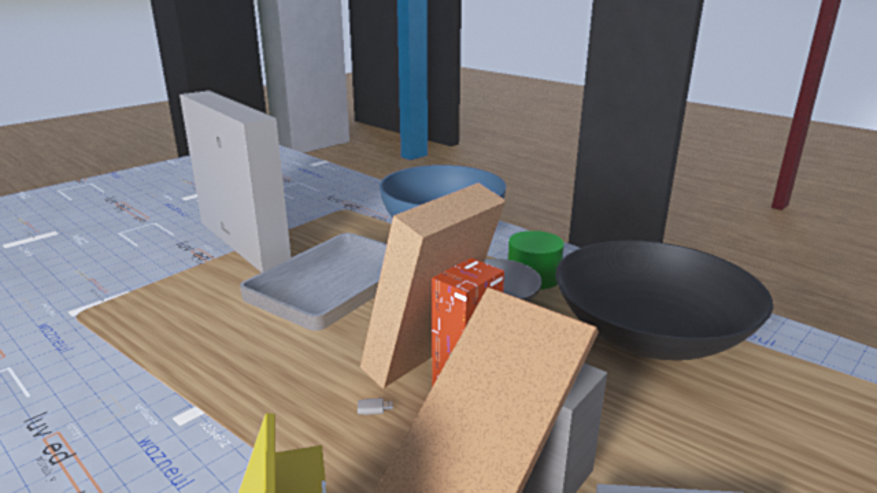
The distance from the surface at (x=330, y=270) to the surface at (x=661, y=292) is 0.339 metres.
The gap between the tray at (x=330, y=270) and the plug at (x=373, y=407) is 0.114 metres.
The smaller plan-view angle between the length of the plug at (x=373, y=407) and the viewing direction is 85 deg.
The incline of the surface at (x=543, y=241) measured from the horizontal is 0 deg.
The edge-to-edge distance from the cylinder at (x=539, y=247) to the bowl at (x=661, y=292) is 0.025 metres.
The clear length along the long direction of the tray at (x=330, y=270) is 0.154 metres.
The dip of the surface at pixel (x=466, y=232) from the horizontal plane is 73 deg.
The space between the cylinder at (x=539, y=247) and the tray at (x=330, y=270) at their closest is 0.097 metres.
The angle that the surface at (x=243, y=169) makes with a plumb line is 1 deg.
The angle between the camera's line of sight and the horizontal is 25 deg.
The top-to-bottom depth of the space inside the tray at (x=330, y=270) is 0.012 metres.
